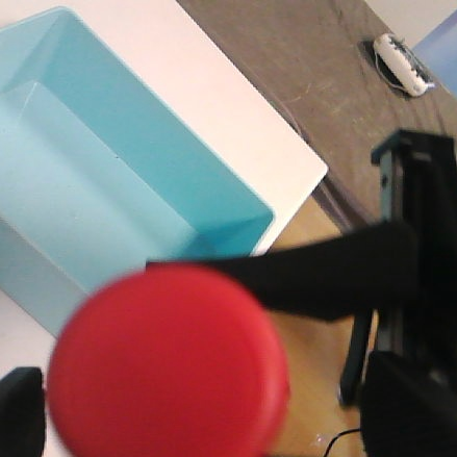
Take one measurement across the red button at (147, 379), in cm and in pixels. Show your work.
Actual span: about 4.2 cm
Opposite edges: (48, 379), (286, 379)
Span in the image = 286 - 48 = 238 px
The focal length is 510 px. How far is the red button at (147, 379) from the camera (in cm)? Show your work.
Depth = focal length * actual span / span in the image = 510 * 4.2 / 238 = 9.0 cm
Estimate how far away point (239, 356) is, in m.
0.085
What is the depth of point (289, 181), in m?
0.819
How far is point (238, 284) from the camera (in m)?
0.138
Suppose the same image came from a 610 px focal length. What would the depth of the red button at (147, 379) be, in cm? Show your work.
Depth = focal length * actual span / span in the image = 610 * 4.2 / 238 = 10.8 cm
